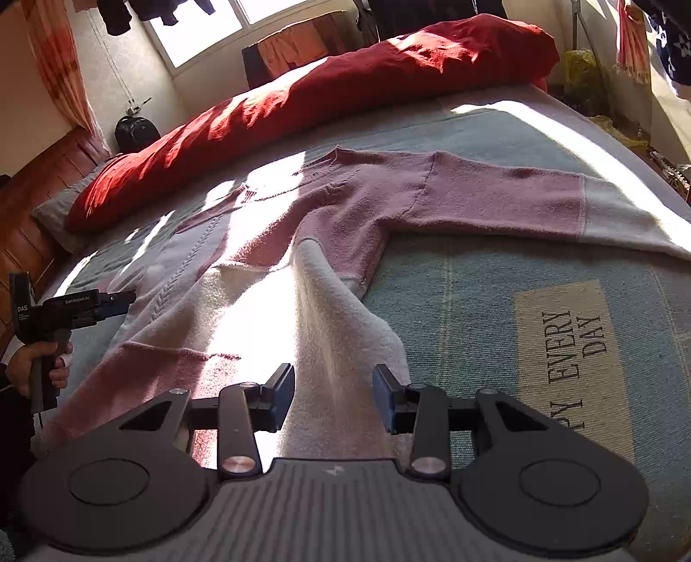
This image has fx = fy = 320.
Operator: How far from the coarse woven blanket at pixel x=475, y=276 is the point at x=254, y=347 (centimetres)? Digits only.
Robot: 19.2
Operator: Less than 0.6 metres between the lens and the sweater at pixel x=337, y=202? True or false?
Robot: True.
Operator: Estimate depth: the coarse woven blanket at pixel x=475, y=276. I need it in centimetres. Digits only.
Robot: 24.0
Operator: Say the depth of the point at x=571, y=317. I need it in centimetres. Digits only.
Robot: 18.3
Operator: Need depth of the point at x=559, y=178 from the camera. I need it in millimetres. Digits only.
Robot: 270
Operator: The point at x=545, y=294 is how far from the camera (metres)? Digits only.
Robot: 0.204
